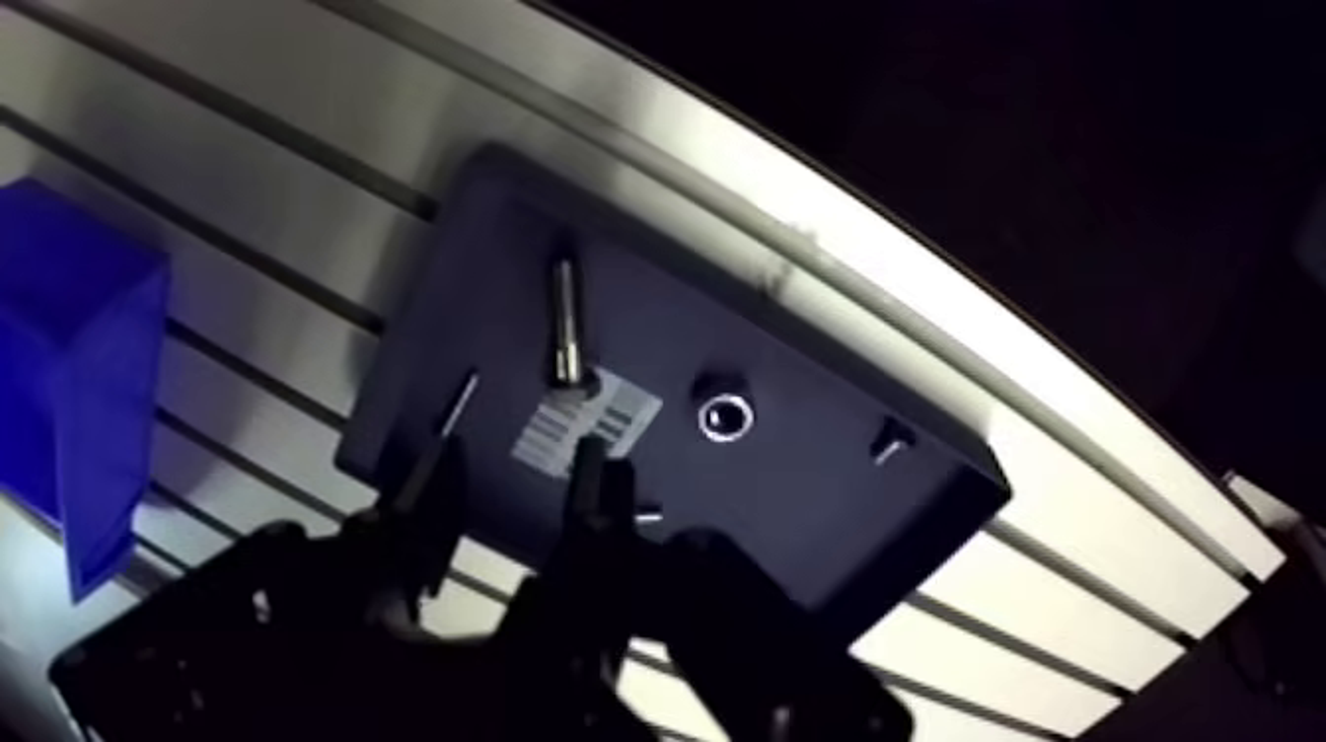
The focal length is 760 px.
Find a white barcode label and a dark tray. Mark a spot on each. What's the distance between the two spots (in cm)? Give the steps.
White barcode label: at (614, 415), depth: about 26.5 cm
Dark tray: at (849, 523), depth: about 28.6 cm
Offset in the image plane: about 10.0 cm
Depth offset = 28.6 - 26.5 = 2.1 cm
Straight-line distance = sqrt(offset in the image plane^2 + depth offset^2) = sqrt(10.0^2 + 2.1^2) = 10.2 cm
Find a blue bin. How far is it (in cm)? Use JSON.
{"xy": [85, 281], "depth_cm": 21.1}
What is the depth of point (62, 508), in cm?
21.9
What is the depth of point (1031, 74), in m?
0.793
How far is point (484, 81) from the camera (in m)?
0.218
